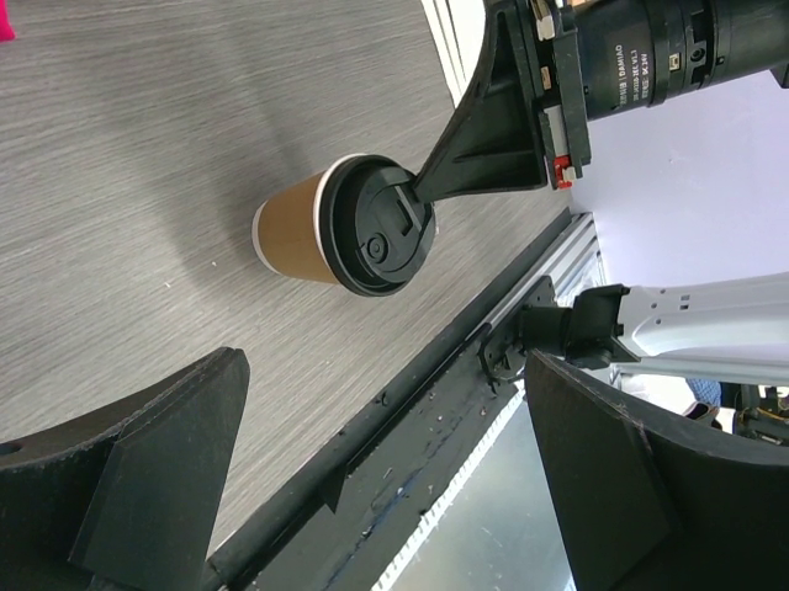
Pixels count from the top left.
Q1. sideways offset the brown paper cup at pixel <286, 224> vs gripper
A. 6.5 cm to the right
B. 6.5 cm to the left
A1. B

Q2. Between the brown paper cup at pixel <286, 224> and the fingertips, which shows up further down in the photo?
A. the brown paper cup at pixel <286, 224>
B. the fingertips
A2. B

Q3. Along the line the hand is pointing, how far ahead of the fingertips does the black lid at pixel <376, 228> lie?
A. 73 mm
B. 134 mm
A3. B

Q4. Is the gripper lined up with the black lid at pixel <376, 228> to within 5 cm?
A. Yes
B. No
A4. B

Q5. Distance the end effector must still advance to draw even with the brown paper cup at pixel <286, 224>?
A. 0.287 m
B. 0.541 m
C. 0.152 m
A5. C

